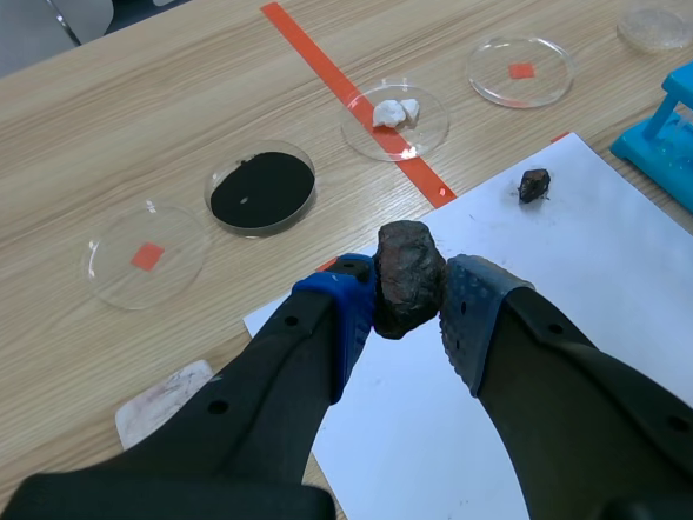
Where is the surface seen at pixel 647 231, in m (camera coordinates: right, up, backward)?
(0.214, 0.020, -0.321)

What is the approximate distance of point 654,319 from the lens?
289mm

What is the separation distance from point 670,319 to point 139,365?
0.347m

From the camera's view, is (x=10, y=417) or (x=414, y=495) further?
(x=10, y=417)

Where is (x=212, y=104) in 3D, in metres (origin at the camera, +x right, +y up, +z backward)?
(-0.124, 0.144, -0.432)

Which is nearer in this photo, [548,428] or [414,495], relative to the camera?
[548,428]

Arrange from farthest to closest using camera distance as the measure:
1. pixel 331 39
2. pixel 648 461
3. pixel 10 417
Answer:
pixel 331 39 → pixel 10 417 → pixel 648 461

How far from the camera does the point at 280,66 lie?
1.476 ft

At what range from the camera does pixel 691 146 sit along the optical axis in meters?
0.334

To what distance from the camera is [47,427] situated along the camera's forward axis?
0.292m

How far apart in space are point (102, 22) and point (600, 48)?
1028 mm

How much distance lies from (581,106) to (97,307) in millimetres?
417

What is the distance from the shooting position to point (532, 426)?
0.100 m

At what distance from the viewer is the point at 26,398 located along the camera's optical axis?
0.996 feet

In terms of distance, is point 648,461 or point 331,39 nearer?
point 648,461

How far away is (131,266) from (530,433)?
32.1cm

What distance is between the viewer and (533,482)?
10.0 centimetres

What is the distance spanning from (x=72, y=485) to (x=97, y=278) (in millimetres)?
328

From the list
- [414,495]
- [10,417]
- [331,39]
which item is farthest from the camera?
[331,39]

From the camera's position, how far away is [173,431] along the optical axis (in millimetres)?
73

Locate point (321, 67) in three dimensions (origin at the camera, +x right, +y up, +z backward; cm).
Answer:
(-2.3, 18.3, -44.5)

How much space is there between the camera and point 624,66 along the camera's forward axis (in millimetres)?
407

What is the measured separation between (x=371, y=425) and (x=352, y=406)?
0.016 meters
